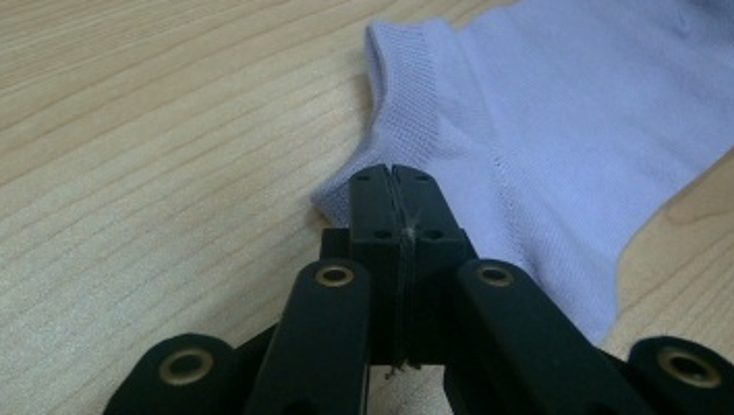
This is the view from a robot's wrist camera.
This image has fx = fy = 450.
**Question:** How much distance separates the camera from the point at x=726, y=279?
**Answer:** 0.127 m

**Question:** Not the pixel distance, the real one: how far is the point at x=293, y=5 from the flat pale lilac ankle sock at x=571, y=119?
**Answer:** 0.095 m

**Question:** Give me the range from the camera to the flat pale lilac ankle sock at x=571, y=119.
**Answer:** 0.139 m

